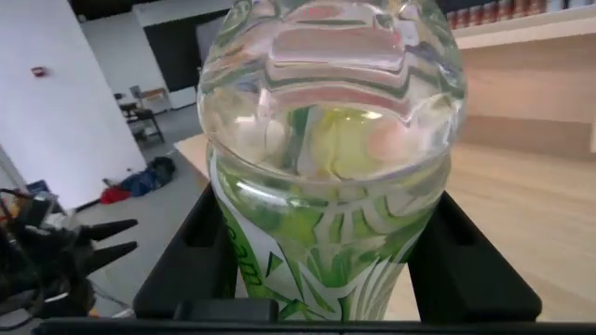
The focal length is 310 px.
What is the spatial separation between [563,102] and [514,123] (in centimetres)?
8.2

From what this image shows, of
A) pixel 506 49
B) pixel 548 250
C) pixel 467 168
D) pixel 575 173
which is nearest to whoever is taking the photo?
pixel 548 250

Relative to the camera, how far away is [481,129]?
56.4 centimetres

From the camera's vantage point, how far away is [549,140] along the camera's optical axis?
1.511ft

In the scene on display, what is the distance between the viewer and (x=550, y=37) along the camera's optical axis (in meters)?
0.494

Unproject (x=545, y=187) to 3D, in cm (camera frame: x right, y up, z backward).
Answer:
(30.6, -2.6, -37.5)

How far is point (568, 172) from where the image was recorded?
1.265ft

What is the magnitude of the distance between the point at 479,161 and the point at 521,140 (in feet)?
0.275

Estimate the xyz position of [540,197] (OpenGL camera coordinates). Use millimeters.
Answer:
(289, -37, -361)

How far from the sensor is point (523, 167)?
0.423m

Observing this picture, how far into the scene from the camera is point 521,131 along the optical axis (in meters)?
0.512

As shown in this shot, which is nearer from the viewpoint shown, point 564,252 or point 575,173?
point 564,252

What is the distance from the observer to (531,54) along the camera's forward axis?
1.761 feet

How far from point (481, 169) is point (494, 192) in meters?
0.062

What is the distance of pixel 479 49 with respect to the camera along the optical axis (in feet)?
2.009

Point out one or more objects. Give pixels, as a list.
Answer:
- bottle (325, 140)

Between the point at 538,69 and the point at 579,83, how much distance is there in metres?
0.063

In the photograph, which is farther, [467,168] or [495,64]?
[495,64]
